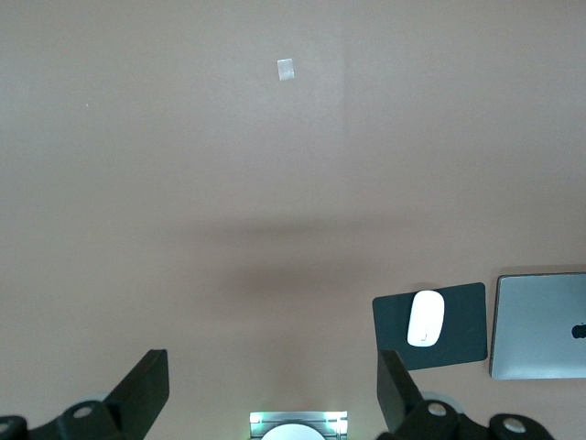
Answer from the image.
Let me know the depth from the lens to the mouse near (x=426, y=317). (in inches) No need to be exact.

25 inches

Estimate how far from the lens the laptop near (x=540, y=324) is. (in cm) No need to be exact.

65 centimetres

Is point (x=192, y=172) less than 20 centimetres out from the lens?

no

